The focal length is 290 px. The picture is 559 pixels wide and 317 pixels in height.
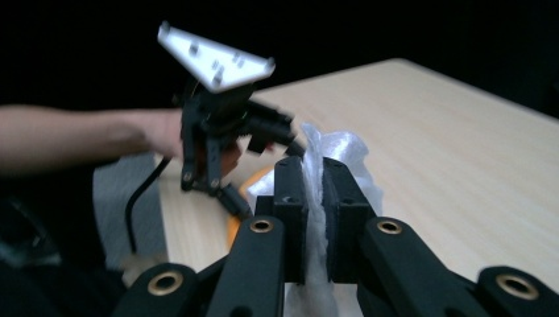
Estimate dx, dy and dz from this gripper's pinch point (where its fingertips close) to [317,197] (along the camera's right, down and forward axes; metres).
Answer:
(0.003, 0.005, -0.025)

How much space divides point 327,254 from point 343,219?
0.040 ft

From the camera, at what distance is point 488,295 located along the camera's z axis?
5.4 centimetres

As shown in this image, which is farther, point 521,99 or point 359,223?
point 521,99

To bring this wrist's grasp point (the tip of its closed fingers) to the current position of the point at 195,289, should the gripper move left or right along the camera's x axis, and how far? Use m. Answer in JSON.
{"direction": "left", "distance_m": 0.025}

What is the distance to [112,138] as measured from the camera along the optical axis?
1.083 ft

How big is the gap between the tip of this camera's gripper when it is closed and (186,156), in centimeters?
15.4

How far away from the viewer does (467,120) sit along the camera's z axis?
471 mm

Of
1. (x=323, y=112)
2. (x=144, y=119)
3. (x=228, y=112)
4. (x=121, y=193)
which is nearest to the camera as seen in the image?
(x=228, y=112)

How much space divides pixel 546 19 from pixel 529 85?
0.297 meters

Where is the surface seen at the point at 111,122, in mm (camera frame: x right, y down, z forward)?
(-191, -41, 325)

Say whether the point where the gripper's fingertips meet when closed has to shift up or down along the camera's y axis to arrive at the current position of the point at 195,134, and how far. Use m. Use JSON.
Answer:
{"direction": "up", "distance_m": 0.029}

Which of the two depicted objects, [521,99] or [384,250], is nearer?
[384,250]

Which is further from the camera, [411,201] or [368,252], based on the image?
[411,201]

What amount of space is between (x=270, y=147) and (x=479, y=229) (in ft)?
0.780

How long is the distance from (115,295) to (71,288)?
49 millimetres

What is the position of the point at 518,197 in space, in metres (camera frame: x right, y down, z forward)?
(0.280, 0.046, 0.332)

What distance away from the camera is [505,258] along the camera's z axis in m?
0.273

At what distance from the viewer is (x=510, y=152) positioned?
398 millimetres

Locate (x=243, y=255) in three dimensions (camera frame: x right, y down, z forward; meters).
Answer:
(-0.008, 0.021, 0.061)

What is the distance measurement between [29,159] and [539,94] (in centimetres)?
194.0

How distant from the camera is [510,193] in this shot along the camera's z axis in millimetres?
338

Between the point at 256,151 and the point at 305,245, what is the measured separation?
0.246 meters

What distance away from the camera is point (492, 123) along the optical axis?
0.461 m

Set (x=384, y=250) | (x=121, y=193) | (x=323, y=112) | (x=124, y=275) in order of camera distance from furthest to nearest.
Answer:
(x=121, y=193), (x=323, y=112), (x=124, y=275), (x=384, y=250)

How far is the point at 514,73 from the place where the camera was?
1.414 meters

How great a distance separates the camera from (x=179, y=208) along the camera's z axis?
1.168 ft
